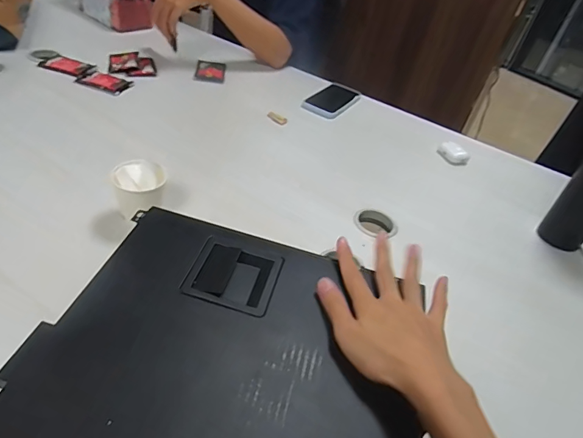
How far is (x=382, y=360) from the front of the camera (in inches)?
13.29

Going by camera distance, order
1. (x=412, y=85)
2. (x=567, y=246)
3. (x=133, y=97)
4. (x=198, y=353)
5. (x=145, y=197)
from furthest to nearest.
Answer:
(x=412, y=85) → (x=133, y=97) → (x=567, y=246) → (x=145, y=197) → (x=198, y=353)

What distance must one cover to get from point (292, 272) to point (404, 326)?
0.124 metres

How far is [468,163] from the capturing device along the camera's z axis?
33.83 inches

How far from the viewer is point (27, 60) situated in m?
0.877

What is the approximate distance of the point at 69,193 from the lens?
0.899 metres

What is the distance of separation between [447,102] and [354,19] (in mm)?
517

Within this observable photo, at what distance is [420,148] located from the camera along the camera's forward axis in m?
0.883

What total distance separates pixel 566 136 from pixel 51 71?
1.161 meters

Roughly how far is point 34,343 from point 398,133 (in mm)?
775

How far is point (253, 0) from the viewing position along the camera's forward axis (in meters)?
1.174

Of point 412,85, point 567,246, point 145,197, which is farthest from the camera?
point 412,85

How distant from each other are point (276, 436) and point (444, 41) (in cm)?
169.6

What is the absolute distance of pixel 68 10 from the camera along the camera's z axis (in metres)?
1.143

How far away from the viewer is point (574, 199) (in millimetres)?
676

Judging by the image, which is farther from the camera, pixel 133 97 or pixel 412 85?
pixel 412 85

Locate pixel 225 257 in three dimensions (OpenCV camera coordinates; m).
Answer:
(-0.068, 0.039, 0.438)

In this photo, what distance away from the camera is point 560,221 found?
27.53 inches

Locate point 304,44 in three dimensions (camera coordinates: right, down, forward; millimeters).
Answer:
(34, -467, 1146)

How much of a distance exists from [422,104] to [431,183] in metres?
1.106

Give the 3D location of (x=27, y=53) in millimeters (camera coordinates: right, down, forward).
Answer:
(-576, -360, 915)

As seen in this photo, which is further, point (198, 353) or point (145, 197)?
point (145, 197)
